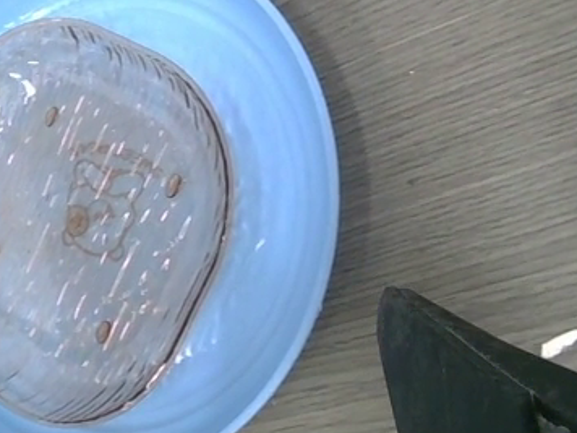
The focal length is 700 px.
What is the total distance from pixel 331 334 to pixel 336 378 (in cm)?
1.4

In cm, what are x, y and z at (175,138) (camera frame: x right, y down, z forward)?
(-4.2, -2.8, 25.3)

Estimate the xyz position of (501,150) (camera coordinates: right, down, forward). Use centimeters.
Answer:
(6.4, -2.0, 22.7)

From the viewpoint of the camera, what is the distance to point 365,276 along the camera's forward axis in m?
0.237

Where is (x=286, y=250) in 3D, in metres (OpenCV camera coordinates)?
(-0.002, 0.011, 0.226)

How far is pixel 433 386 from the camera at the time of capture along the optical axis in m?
0.121

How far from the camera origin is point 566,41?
8.79 inches

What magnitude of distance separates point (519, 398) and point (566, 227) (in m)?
0.139

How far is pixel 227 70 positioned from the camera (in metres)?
0.246

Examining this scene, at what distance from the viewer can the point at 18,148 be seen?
0.276 m

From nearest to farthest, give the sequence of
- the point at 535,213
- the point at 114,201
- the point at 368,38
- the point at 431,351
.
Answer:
1. the point at 431,351
2. the point at 535,213
3. the point at 368,38
4. the point at 114,201

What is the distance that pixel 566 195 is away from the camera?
8.65 inches

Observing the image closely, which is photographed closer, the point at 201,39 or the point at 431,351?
the point at 431,351

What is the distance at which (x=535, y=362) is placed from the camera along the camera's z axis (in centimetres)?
10.6

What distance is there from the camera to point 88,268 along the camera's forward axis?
265 millimetres

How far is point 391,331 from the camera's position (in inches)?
5.70

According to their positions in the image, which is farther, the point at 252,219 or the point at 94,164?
the point at 94,164

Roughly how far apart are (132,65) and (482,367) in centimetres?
19.1

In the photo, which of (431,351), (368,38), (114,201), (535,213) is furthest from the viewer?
(114,201)

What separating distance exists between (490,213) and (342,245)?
0.047m

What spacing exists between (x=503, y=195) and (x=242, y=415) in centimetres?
10.5

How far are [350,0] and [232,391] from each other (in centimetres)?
13.7

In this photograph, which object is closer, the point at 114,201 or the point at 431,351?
the point at 431,351
